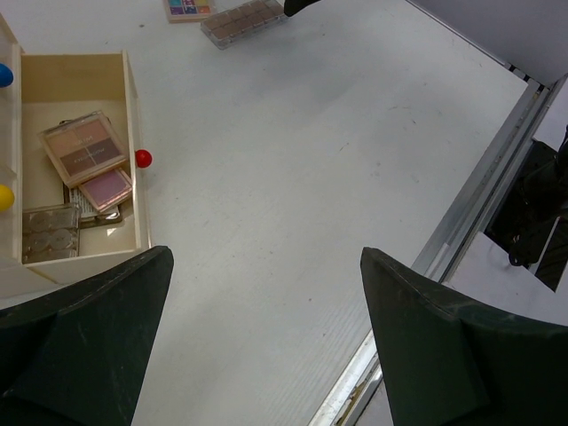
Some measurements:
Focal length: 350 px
[request] If the wrist turned the camera toward the palette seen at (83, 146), would it be turning right or left? Format: JSON
[reply] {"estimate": "left"}
[request] On which side should I place a label so it sits over the red knob, right or left? Format: JSON
[reply] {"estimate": "left"}
[request] Dragging the red knob to the right in the image: toward the centre or away from the centre? Format: JSON
[reply] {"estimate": "toward the centre"}
